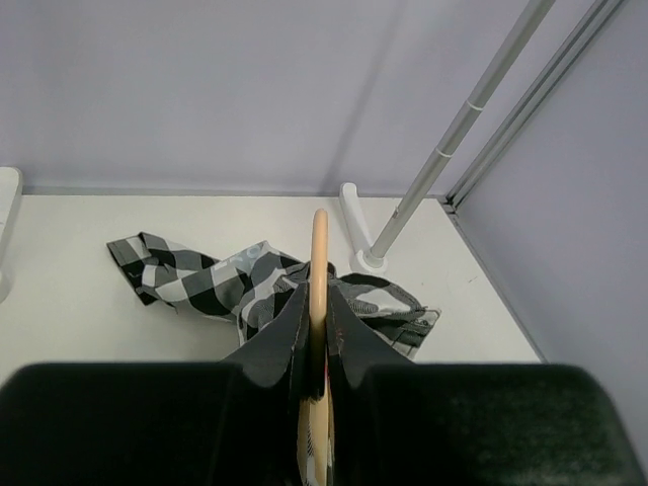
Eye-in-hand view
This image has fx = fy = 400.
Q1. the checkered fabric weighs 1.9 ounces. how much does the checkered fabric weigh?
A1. 1.9 ounces

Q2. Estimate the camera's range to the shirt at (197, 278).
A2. 18.4 inches

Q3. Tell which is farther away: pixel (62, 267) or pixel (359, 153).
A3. Pixel (359, 153)

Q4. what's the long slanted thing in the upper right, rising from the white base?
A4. a grey metal-looking pole

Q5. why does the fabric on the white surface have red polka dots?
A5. it doesn't have red polka dots, it has a black, white and grey checkered pattern.

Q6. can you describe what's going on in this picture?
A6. a black gripper is reaching toward a crumpled checkered cloth on a white surface, with a light wooden stick standing upright between its fingers. a grey pole leans up to the right from a white base, and pale walls surround the surface.

